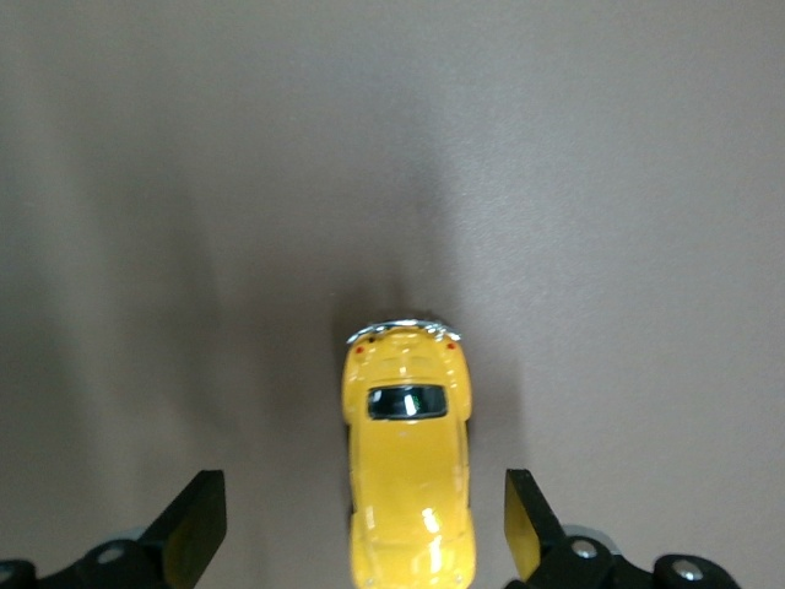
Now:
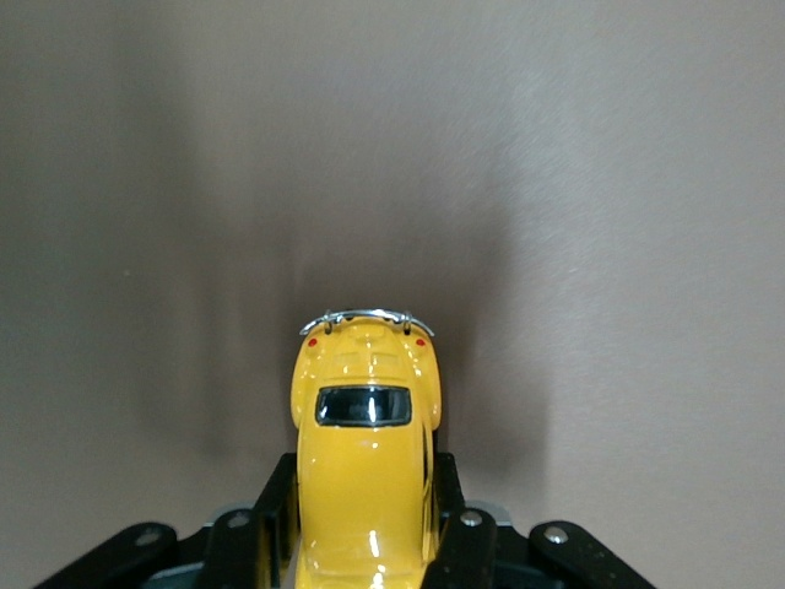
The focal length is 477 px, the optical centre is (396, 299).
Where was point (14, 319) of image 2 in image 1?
out of view
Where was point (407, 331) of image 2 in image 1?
moved
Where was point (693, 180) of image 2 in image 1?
[644, 462]
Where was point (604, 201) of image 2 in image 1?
[580, 485]
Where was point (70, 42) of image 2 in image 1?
[149, 422]
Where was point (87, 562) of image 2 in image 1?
on the gripper
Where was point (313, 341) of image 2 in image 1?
moved
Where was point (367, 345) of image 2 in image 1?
moved
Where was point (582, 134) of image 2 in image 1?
[556, 442]
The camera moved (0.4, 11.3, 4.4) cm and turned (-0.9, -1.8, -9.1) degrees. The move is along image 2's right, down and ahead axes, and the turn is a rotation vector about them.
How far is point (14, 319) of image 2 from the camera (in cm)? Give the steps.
Same point in image 1: out of view, so can't triangulate
Depth ≈ 16.9 cm
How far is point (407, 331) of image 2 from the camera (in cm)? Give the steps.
Same point in image 1: it moved, so can't triangulate
Depth ≈ 14.3 cm
